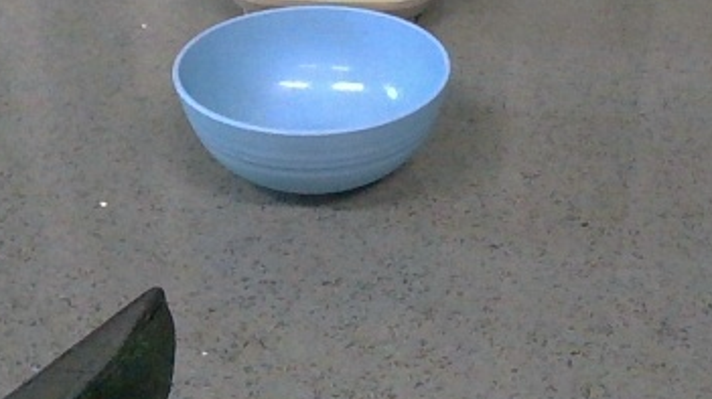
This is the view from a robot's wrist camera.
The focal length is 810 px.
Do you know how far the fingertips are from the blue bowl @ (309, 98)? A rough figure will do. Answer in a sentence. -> The gap from the gripper tips to the blue bowl is around 14 in.
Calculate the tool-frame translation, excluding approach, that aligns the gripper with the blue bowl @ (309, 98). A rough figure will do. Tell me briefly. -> Go 3 in to the left and 5 in down.
